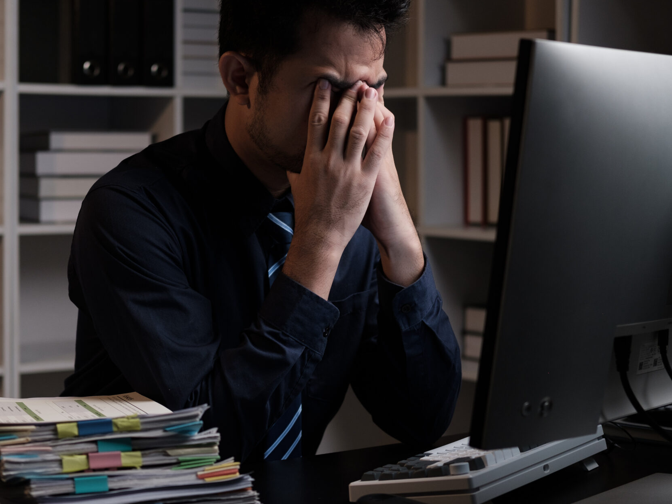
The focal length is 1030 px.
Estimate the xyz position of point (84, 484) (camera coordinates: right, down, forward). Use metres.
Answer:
(-0.24, 0.22, 0.96)

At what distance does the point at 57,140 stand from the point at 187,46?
0.46m

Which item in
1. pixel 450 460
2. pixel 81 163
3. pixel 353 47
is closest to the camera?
pixel 450 460

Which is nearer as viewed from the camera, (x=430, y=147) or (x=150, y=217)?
(x=150, y=217)

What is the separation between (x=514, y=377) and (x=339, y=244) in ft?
1.52

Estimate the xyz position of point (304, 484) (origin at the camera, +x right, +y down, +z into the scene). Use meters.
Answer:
(-0.04, 0.27, 1.21)

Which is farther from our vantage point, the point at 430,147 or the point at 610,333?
the point at 430,147

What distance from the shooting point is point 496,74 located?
2.68m

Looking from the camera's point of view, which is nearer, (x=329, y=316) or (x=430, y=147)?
(x=329, y=316)

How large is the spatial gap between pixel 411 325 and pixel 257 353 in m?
0.28

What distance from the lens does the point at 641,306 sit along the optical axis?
1.03 meters

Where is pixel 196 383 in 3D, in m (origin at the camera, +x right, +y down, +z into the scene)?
(-0.17, 0.16, 1.27)

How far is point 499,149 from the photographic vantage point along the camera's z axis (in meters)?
2.72

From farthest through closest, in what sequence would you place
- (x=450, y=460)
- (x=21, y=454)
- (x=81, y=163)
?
1. (x=81, y=163)
2. (x=450, y=460)
3. (x=21, y=454)

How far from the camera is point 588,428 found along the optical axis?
3.36 feet

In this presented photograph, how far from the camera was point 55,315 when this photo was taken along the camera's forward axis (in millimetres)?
3032

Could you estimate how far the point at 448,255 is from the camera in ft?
9.37

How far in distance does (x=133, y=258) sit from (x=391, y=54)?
1.93 m

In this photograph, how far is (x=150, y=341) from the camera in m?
1.27

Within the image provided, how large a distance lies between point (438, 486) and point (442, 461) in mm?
54

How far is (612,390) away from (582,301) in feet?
0.44

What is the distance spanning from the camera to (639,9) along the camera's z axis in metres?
2.51

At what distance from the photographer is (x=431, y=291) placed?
1.48 metres
